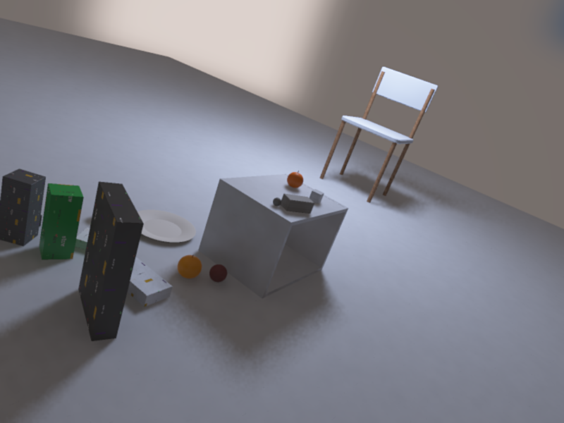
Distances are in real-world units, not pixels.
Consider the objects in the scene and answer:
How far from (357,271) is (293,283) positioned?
38.3cm

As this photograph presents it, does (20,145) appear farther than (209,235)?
Yes

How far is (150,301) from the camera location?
110.0cm

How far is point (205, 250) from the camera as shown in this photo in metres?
1.431

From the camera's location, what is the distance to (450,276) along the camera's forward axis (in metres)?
2.051

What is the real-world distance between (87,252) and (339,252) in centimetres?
112.5

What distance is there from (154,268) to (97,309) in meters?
0.368

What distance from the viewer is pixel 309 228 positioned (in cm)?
162.7

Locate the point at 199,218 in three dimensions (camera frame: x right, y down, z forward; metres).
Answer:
(-0.337, 0.030, 1.683)

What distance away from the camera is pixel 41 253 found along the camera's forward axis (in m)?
1.124

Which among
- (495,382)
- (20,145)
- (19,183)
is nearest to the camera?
(19,183)

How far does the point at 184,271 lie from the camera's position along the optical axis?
1.238 m

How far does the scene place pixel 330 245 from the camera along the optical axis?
1.584 m

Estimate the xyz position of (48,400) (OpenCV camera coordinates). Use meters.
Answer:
(-0.438, 0.353, 0.769)

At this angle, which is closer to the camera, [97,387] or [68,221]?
[97,387]

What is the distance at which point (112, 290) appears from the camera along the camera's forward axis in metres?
0.890

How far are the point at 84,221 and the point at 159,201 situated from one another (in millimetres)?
377

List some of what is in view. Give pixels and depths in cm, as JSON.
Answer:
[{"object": "box", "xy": [60, 221], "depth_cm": 110.1}, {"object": "plate", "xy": [166, 226], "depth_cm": 151.9}, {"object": "block", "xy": [297, 204], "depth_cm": 129.4}]
